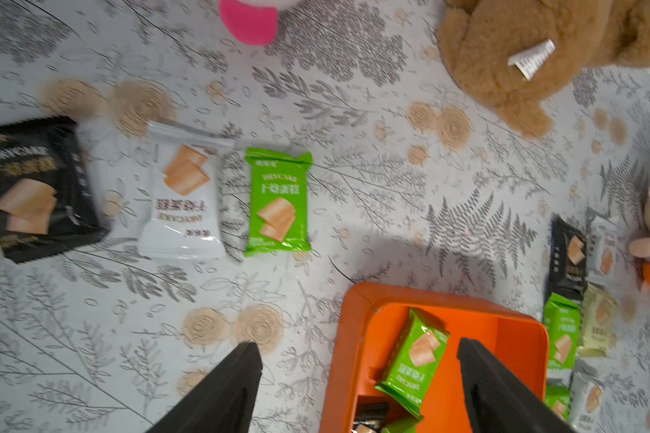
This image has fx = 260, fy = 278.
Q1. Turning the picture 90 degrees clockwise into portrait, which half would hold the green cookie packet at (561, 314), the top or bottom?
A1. bottom

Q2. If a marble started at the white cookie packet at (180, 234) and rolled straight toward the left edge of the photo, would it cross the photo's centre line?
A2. no

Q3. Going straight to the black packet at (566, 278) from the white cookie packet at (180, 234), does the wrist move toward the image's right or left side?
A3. right

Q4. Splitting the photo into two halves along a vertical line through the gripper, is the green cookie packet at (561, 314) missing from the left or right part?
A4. left

